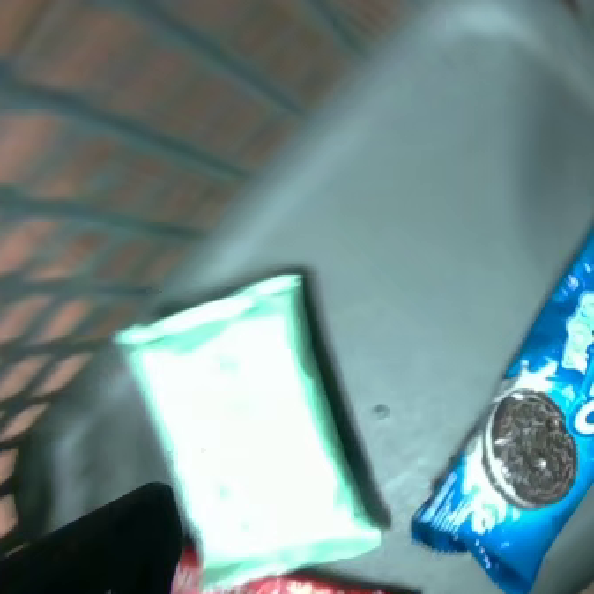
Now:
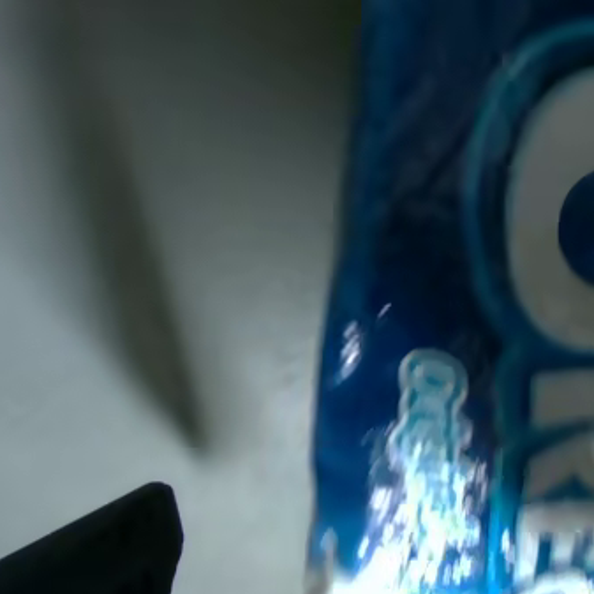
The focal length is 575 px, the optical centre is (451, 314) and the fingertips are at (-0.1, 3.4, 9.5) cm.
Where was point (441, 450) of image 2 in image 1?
[585, 330]
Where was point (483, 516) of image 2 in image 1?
[588, 359]
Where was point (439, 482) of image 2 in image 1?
[579, 342]
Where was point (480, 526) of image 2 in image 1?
[586, 363]
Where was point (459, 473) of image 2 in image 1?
[587, 340]
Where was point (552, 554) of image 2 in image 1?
out of view
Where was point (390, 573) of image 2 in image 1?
[544, 379]
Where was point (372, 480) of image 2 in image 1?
[556, 337]
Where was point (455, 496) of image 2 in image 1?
[582, 349]
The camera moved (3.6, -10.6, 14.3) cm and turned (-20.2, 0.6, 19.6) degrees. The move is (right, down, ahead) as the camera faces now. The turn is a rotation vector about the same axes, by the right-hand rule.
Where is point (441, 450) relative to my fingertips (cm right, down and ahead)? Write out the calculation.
Match in image 1: (585, 330)
Lens distortion: small
Corrected for the turn = (585, 330) rotated by (20.2, -0.6, -19.6) degrees = (549, 75)
Shift in y = 75 − 450 = -375 px
Pixels from centre = 75 − 314 = -239 px
Depth = (focal length × move down − pixels from centre × move ahead) / shift = (575 × (-10.6) − (-239) × 14.3) / (-375) = (-6095 − (-3417.7)) / (-375) = -2677.3 / (-375) = 7.1 cm
Right of the camera = (x − centre x) × depth / focal length = (441 − 451) × 7.1 / 575 = -0.1 cm
Down from the camera = (y − centre y) × depth / focal length = (450 − 314) × 7.1 / 575 = 1.7 cm
Offset = (right, down, depth) − fingertips = (-0.1, 1.7, 7.1) − (-0.1, 3.4, 9.5) = (0.0, -1.7, -2.4) cm
Is that point where the fingertips would close? no
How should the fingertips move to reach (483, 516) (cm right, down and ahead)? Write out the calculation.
Match in image 1: (588, 359)
Lens distortion: small
Corrected for the turn = (588, 359) rotated by (20.2, -0.6, -19.6) degrees = (560, 105)
Shift in y = 105 − 516 = -411 px
Pixels from centre = 105 − 314 = -209 px
Depth = (focal length × move down − pixels from centre × move ahead) / shift = (575 × (-10.6) − (-209) × 14.3) / (-411) = (-6095 − (-2988.7)) / (-411) = -3106.3 / (-411) = 7.6 cm
Right of the camera = (x − centre x) × depth / focal length = (483 − 451) × 7.6 / 575 = 0.4 cm
Down from the camera = (y − centre y) × depth / focal length = (516 − 314) × 7.6 / 575 = 2.7 cm
Offset = (right, down, depth) − fingertips = (0.4, 2.7, 7.6) − (-0.1, 3.4, 9.5) = (0.5, -0.7, -1.9) cm
Is that point where the fingertips would close? maybe
